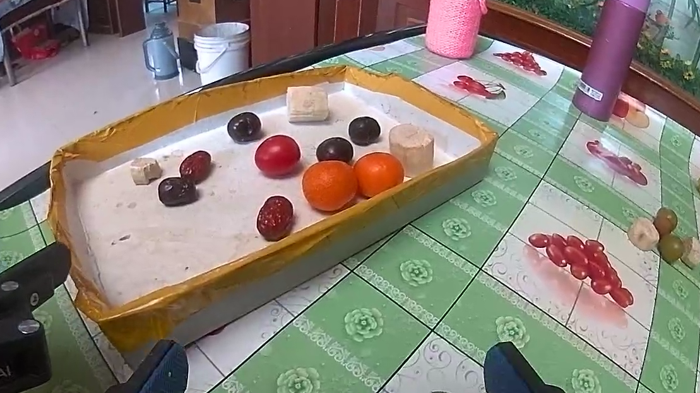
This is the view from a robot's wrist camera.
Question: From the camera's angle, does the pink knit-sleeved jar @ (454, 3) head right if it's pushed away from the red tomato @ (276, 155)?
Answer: Yes.

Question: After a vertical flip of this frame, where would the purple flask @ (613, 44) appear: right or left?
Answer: Right.

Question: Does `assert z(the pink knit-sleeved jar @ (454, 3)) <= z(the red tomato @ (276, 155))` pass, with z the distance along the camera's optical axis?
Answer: No.

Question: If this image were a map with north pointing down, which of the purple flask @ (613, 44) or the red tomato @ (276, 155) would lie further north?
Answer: The red tomato.

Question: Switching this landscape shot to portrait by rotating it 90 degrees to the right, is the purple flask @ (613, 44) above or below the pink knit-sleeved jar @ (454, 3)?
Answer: Below.

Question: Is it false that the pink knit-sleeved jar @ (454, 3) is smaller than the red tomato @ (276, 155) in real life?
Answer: Yes.

